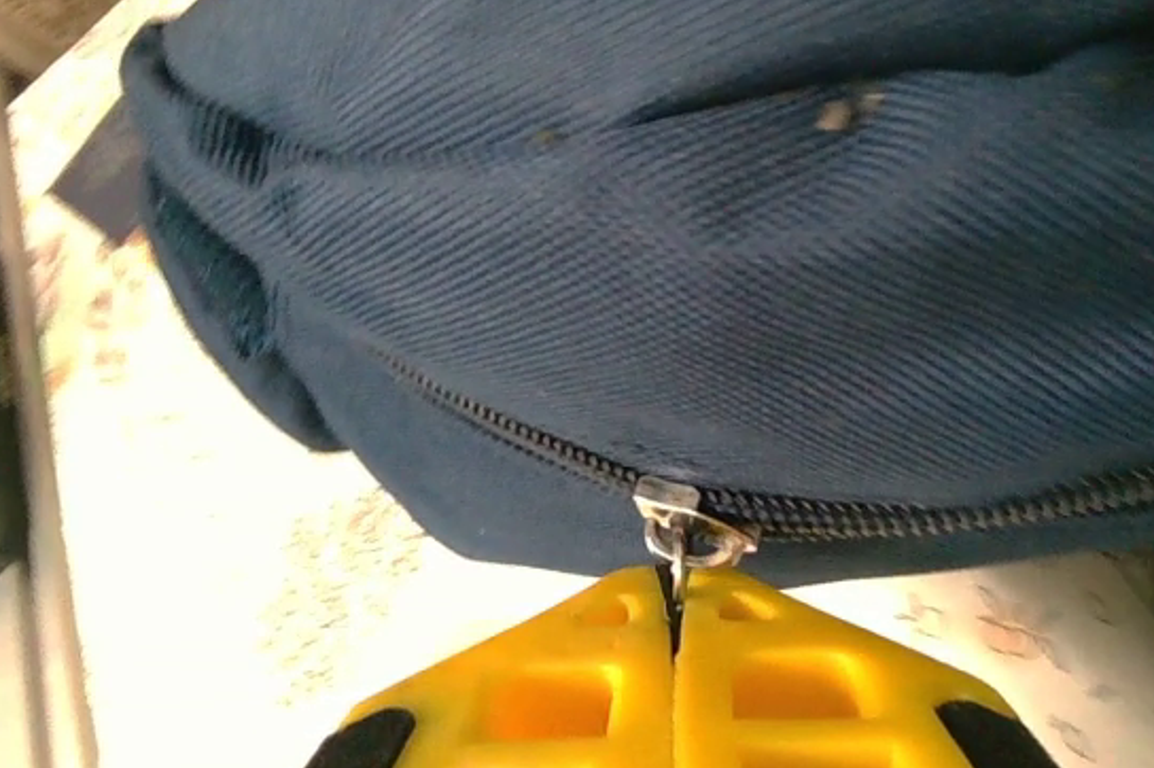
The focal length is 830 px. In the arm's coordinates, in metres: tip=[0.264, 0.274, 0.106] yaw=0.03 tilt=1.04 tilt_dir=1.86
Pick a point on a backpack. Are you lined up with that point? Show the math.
Backpack: at (832, 160)
Going straight down, the gripper lands at: (854, 692)
Offset right in the picture ≈ 0.032 m (measured in the arm's xy plane; from this camera angle, the point appears left of the landing spot)
Offset up in the picture ≈ 0.024 m
Picture right, in the arm's axes = (cos(yaw), sin(yaw)) = (cos(0.03), sin(0.03)) = (1.000, 0.030)
Picture up, in the arm's axes = (-sin(yaw), cos(yaw)) = (-0.030, 1.000)
Move = offset right × picture right + offset up × picture up = 0.032 × (1.000, 0.030) + 0.024 × (-0.030, 1.000) = (0.031, 0.025) m
Goal = tip + move = (0.264, 0.274) + (0.031, 0.025) = (0.295, 0.299) m
Length of the move = √(0.031² + 0.025²) = 0.040 m
Lined up (within 0.02 m)? 0.040 ≥ 0.02, so no
